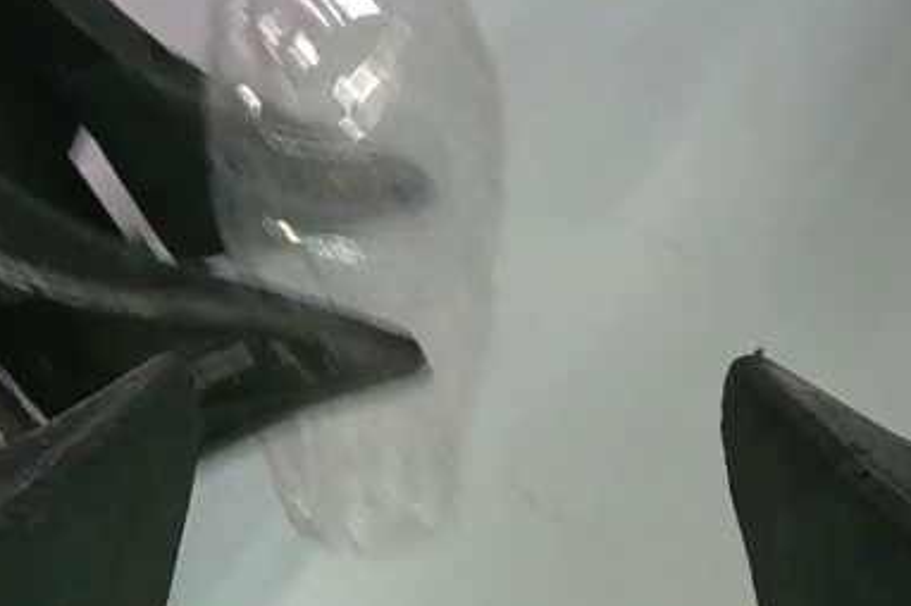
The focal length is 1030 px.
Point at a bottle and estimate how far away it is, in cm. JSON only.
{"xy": [358, 89], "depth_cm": 19.9}
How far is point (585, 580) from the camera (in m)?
0.447
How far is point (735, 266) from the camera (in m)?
0.496
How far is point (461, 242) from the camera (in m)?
0.230
